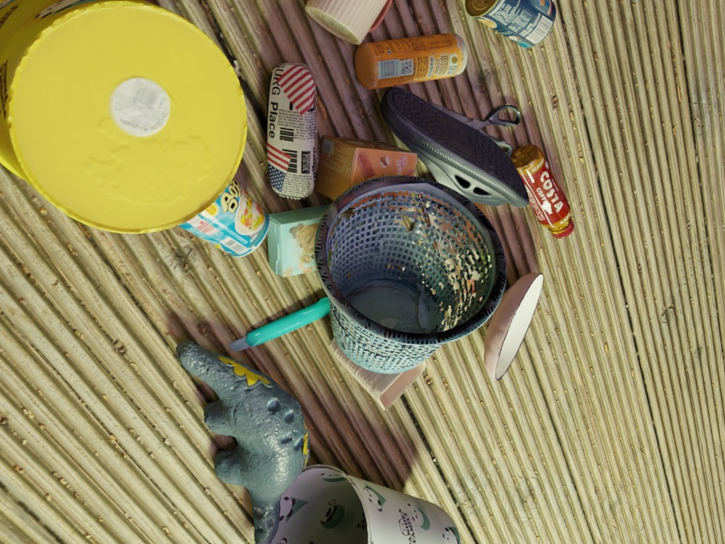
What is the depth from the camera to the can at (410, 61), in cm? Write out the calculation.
Opposite edges: (354, 68), (467, 55)
Real span across the view: about 15.0 cm
Apparent span = sqrt((467 - 354)^2 + (68 - 55)^2) = 114 px
Focal length: about 690 px
Depth = focal length * real span / apparent span = 690 * 15.0 / 114 = 90.8 cm
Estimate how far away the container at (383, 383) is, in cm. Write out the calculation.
Opposite edges: (329, 345), (425, 368)
Real span across the view: about 14.1 cm
Apparent span = sqrt((425 - 329)^2 + (368 - 345)^2) = 99 px
Depth = focal length * real span / apparent span = 690 * 14.1 / 99 = 98.3 cm
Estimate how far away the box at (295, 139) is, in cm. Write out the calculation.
Opposite edges: (292, 63), (291, 199)
Real span across the view: about 16.6 cm
Apparent span = sqrt((292 - 291)^2 + (199 - 63)^2) = 136 px
Depth = focal length * real span / apparent span = 690 * 16.6 / 136 = 84.2 cm
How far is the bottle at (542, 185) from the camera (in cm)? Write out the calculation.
Opposite edges: (522, 146), (565, 236)
Real span across the view: about 16.2 cm
Apparent span = sqrt((565 - 522)^2 + (236 - 146)^2) = 100 px
Depth = focal length * real span / apparent span = 690 * 16.2 / 100 = 111.8 cm
